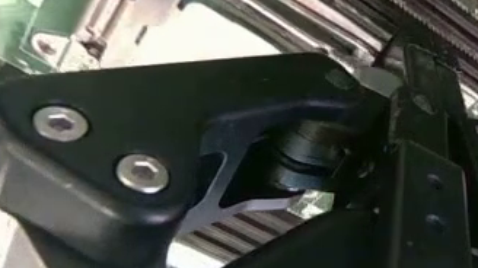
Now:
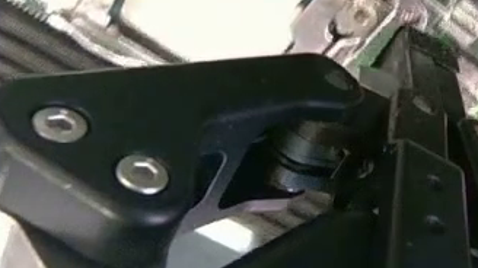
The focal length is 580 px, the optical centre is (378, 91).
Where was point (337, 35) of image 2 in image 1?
hidden
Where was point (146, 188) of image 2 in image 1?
on the gripper
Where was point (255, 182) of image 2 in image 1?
on the gripper
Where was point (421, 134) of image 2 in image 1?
on the gripper
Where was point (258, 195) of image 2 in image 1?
on the gripper
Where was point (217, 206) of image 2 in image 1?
on the gripper
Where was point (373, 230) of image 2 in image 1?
on the gripper
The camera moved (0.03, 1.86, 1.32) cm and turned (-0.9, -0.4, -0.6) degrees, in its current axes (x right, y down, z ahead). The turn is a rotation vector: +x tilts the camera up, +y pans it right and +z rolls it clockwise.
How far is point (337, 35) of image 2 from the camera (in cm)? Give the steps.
Match in image 1: hidden, so can't triangulate
Depth by eye ≈ 16.5 cm
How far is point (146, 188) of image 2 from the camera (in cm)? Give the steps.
Match in image 1: it moves with the camera, so can't triangulate
Depth by eye ≈ 7.2 cm
